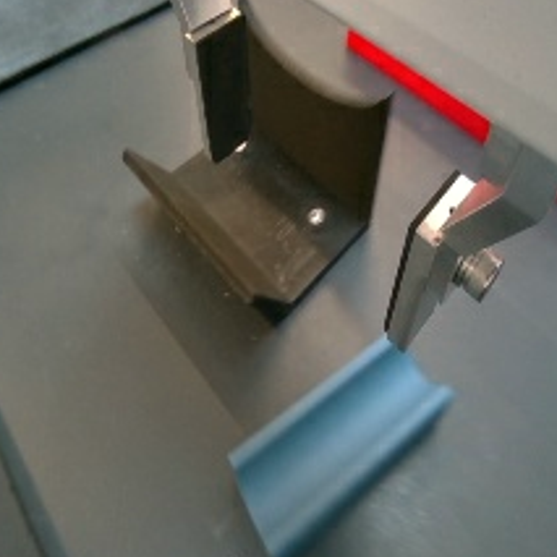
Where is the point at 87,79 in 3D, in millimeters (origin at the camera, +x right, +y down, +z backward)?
(-165, -129, -358)

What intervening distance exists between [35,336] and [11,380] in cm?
2.2

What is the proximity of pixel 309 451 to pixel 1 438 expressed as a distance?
156mm

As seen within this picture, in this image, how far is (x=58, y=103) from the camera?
0.34 metres

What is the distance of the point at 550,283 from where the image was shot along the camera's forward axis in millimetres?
248

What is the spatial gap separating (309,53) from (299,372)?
0.25 metres

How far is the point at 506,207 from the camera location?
92 millimetres

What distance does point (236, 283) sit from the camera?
205mm

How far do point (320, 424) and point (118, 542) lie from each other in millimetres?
100

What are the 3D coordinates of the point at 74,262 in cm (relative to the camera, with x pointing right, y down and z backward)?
(-12.9, -0.7, -26.1)

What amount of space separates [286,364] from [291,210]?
0.08 m

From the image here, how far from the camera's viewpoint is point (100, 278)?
254 mm

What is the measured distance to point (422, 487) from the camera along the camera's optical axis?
0.19m

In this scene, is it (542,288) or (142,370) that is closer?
(142,370)

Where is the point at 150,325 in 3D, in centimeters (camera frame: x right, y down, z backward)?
(-7.4, 2.1, -23.8)

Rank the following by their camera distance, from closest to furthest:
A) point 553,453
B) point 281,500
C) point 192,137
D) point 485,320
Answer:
1. point 281,500
2. point 553,453
3. point 485,320
4. point 192,137

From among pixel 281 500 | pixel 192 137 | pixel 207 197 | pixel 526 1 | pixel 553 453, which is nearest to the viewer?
pixel 526 1

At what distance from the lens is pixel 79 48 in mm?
379

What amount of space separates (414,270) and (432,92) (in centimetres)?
25.5

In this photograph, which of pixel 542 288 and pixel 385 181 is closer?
pixel 542 288

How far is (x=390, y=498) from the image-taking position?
18.9 cm

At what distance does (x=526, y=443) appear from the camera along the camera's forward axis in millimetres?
200

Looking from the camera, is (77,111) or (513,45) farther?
(77,111)
